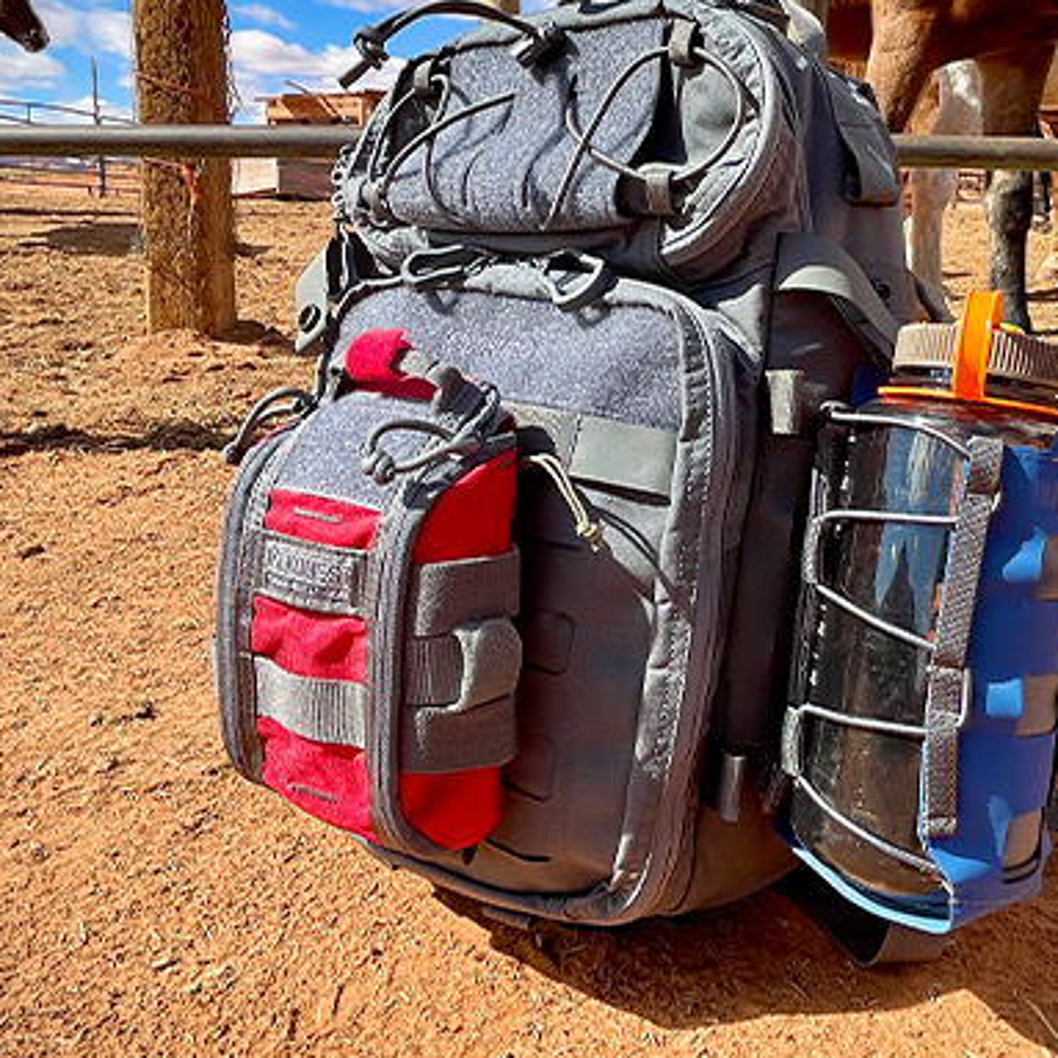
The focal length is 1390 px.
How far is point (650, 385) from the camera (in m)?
0.631
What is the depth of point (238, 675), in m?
0.644
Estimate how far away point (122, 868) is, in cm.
73.7
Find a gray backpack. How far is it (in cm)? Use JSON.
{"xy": [581, 459], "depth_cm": 63.3}
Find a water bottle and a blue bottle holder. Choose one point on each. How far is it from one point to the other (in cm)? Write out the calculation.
Water bottle: pixel (901, 598), depth ≈ 60.0 cm
Blue bottle holder: pixel (940, 661), depth ≈ 57.9 cm
Offset in the image plane ≈ 2.8 cm
Depth offset = 60.0 - 57.9 = 2.1 cm
Straight-line distance = √(offset in the image plane² + depth offset²) = √(2.8² + 2.1²) = 3.5 cm
